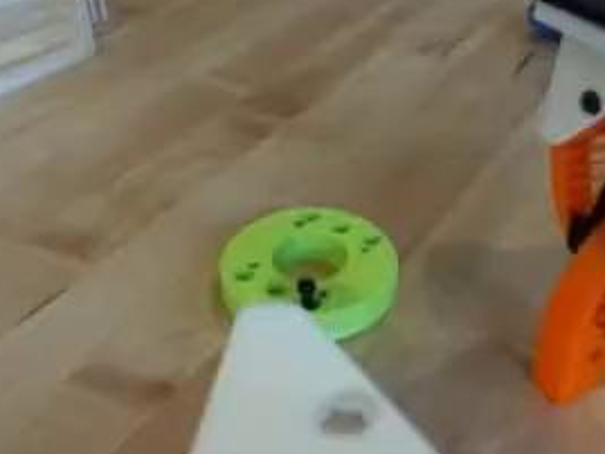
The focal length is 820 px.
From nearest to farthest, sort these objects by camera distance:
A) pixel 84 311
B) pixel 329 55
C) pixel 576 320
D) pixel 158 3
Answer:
1. pixel 576 320
2. pixel 84 311
3. pixel 329 55
4. pixel 158 3

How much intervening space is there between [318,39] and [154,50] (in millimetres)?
129

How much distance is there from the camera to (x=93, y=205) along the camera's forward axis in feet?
1.64

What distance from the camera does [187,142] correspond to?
21.84 inches

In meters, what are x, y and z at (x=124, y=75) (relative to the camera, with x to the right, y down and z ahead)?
(-0.127, -0.111, 0.631)

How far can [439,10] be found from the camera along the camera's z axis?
2.409 ft

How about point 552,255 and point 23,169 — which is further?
point 23,169

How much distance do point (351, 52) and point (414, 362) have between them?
0.34 metres

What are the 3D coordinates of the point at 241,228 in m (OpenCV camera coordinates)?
(-0.033, 0.001, 0.479)

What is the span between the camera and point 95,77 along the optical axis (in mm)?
628

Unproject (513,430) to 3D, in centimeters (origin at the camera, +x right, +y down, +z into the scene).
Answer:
(9.4, 9.1, 35.5)

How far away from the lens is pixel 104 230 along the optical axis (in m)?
0.48

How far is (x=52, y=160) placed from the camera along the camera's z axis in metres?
0.54

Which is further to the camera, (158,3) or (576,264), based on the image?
(158,3)

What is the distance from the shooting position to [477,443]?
351 mm

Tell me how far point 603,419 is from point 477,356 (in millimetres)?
67

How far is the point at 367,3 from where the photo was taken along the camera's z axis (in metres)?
0.75

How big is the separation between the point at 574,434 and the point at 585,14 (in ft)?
0.60

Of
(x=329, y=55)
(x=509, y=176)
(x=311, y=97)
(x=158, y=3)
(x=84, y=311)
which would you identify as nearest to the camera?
(x=84, y=311)

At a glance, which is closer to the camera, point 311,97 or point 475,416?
point 475,416

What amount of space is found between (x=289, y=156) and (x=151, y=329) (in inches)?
6.66

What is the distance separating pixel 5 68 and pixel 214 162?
7.25 inches

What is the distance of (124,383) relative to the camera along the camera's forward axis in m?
0.39
